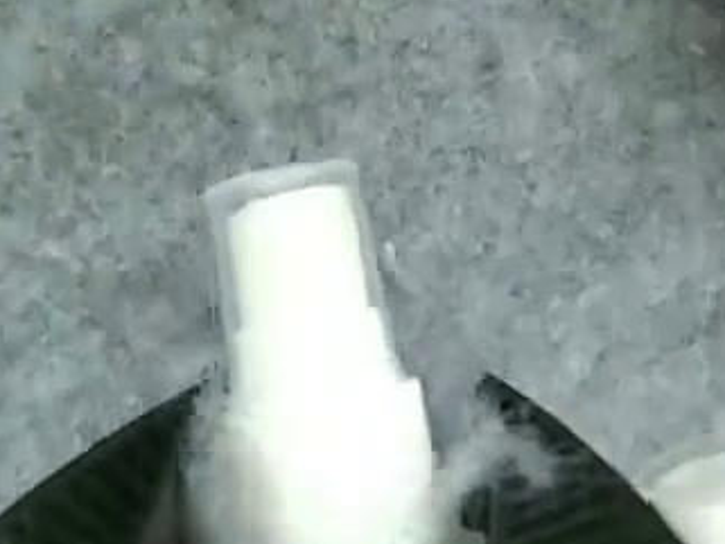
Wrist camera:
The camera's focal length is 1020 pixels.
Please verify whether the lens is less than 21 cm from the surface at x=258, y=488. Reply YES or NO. YES
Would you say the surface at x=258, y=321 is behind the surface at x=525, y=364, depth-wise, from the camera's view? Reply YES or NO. NO
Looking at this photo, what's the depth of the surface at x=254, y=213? About 10.6 cm from the camera.
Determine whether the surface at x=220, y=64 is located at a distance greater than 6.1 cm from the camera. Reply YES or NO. YES
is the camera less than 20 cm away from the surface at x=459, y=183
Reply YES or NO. YES
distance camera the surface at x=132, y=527 It's 10.2 cm away.
